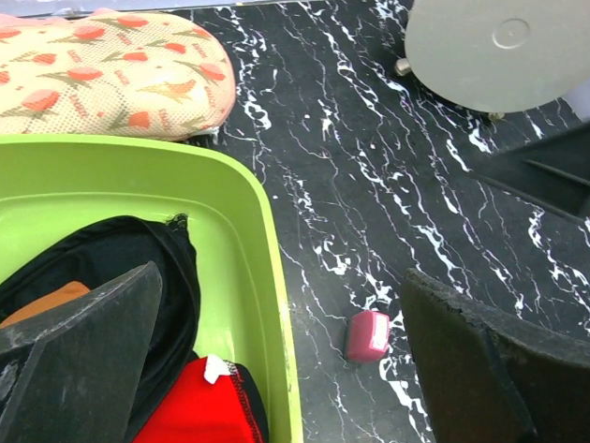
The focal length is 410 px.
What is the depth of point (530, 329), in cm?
8.9
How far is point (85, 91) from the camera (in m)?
0.36
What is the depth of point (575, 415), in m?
0.06
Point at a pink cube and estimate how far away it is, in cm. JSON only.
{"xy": [368, 326], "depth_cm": 35.7}
